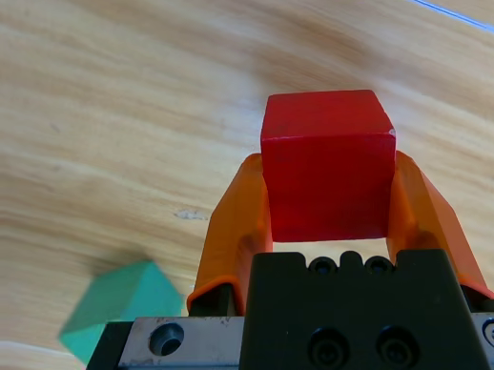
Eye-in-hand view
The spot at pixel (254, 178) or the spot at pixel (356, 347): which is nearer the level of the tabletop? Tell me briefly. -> The spot at pixel (254, 178) is lower.
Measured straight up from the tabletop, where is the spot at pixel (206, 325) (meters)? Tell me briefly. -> It's 0.114 meters up.
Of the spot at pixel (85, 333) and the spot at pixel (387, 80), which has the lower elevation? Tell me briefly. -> It's the spot at pixel (387, 80).
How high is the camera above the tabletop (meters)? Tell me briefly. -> It's 0.164 meters up.
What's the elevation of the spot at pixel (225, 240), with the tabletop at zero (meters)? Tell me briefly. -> Its height is 0.089 meters.
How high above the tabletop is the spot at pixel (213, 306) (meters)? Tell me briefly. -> It's 0.106 meters up.
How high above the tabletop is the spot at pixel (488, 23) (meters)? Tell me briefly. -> Its height is 0.000 meters.
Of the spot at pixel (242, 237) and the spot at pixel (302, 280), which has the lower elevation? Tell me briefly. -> The spot at pixel (242, 237) is lower.
